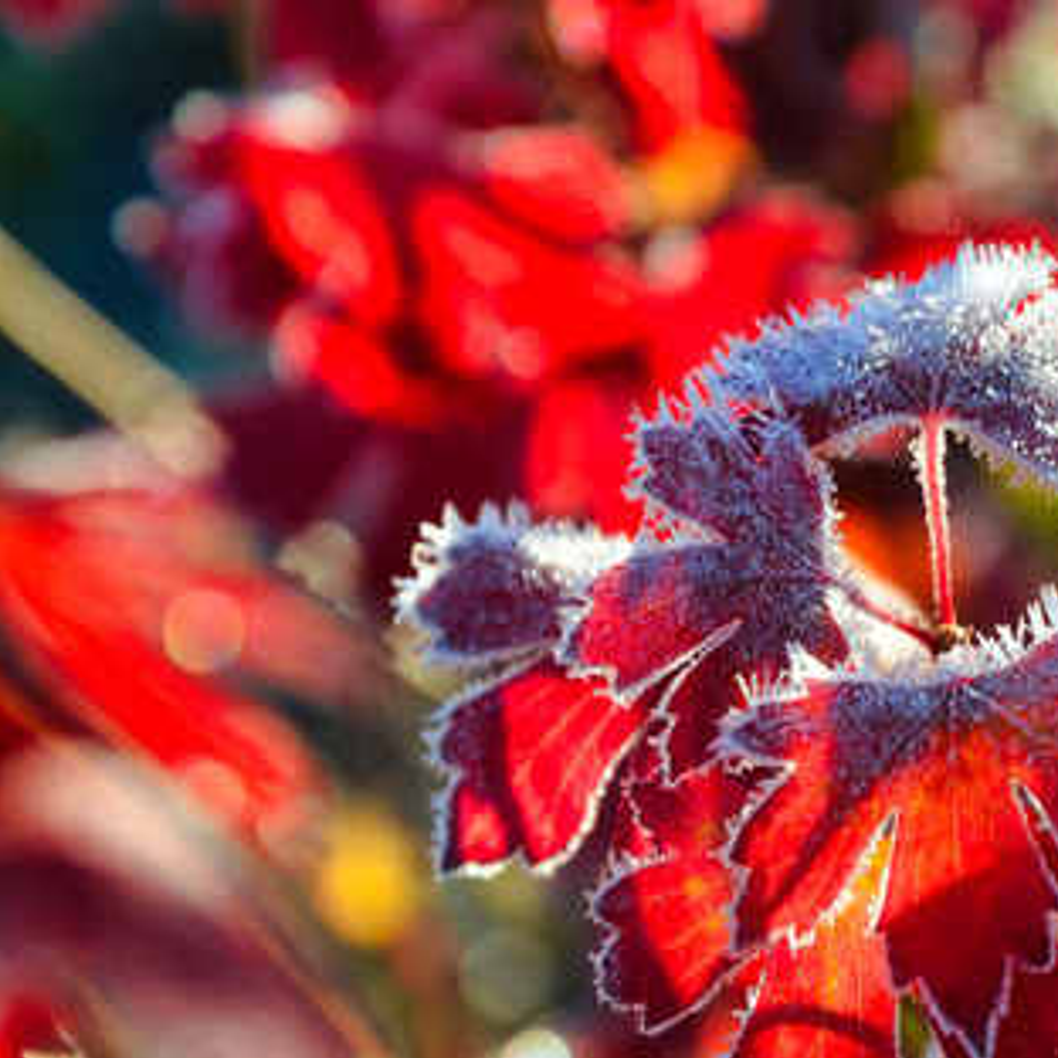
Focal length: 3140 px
The camera is separated from the red stem near (937,520) by 28.5 centimeters.
The dark red leaf near (964,798) lies at a distance from the red stem near (937,520) of about 3.3 centimeters.
The span of the red stem near (937,520) along its longest direction is 1.9 centimeters.
